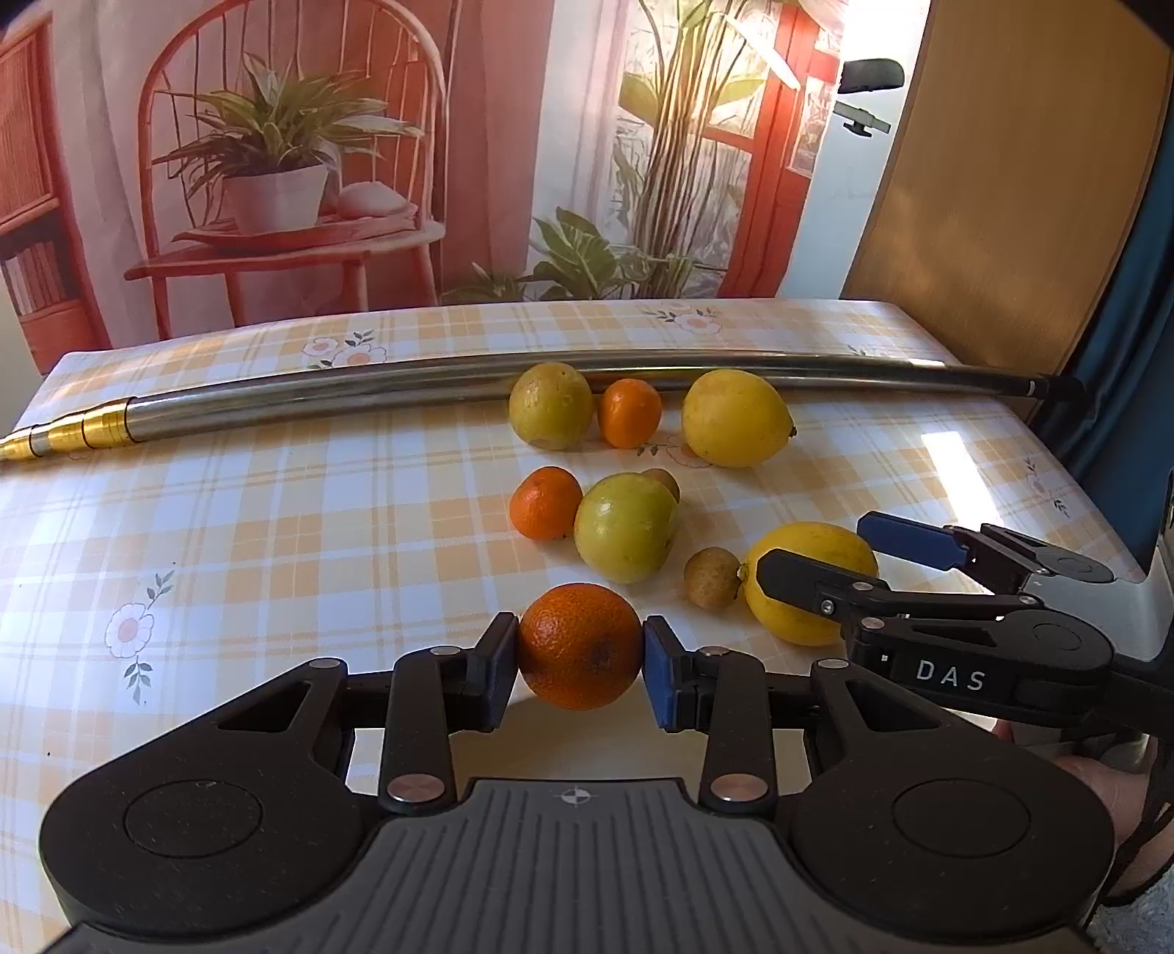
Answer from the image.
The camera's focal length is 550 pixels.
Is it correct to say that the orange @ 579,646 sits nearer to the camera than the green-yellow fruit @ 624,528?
yes
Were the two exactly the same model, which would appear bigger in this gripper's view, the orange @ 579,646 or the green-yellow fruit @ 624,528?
the orange
